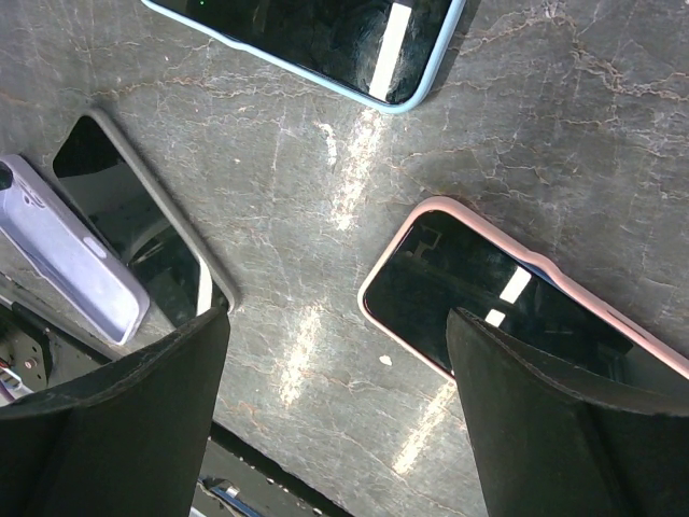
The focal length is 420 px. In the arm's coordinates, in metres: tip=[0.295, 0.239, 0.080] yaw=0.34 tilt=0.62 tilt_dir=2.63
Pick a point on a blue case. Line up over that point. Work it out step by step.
Blue case: pixel (221, 38)
Spot straight below the gripper: (389, 259)
Error right in the picture ~ -0.081 m
Error up in the picture ~ 0.094 m
Picture right, in the arm's axes = (cos(yaw), sin(yaw)) = (cos(0.34), sin(0.34)) = (0.943, 0.333)
Picture up, in the arm's axes = (-sin(yaw), cos(yaw)) = (-0.333, 0.943)
Move = error right * picture right + error up * picture up = -0.081 * (0.943, 0.333) + 0.094 * (-0.333, 0.943) = (-0.108, 0.062) m
New position = tip + move = (0.295, 0.239) + (-0.108, 0.062) = (0.187, 0.301) m
Distance to move = sqrt((-0.108)**2 + 0.062**2) = 0.125 m
Lined up before the move (within 0.02 m)? 0.125 >= 0.02, so no
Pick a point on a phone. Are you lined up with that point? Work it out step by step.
Phone: pixel (377, 51)
Spot straight below the gripper: (389, 259)
Error right in the picture ~ -0.007 m
Error up in the picture ~ 0.087 m
Picture right, in the arm's axes = (cos(yaw), sin(yaw)) = (cos(0.34), sin(0.34)) = (0.943, 0.333)
Picture up, in the arm's axes = (-sin(yaw), cos(yaw)) = (-0.333, 0.943)
Move = error right * picture right + error up * picture up = -0.007 * (0.943, 0.333) + 0.087 * (-0.333, 0.943) = (-0.036, 0.080) m
New position = tip + move = (0.295, 0.239) + (-0.036, 0.080) = (0.259, 0.319) m
Distance to move = sqrt((-0.036)**2 + 0.080**2) = 0.088 m
Lined up (within 0.02 m)? 0.088 >= 0.02, so no
